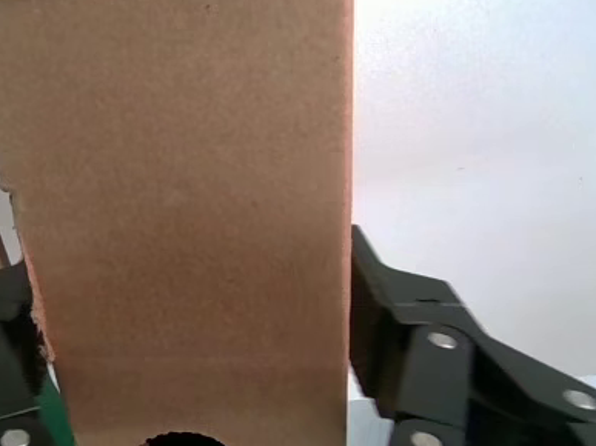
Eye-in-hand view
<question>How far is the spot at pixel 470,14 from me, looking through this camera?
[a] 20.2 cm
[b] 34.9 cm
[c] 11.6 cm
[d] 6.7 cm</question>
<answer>b</answer>
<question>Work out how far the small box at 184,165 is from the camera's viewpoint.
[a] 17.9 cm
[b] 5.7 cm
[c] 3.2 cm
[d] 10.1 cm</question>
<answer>d</answer>
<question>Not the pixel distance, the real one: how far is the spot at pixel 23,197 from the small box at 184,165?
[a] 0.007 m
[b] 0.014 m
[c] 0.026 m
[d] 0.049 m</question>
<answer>c</answer>
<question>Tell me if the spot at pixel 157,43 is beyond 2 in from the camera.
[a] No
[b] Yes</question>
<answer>b</answer>
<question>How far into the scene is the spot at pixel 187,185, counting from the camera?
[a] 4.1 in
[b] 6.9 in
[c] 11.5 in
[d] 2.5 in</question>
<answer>a</answer>
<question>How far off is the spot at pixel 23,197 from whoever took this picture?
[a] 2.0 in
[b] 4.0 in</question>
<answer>b</answer>
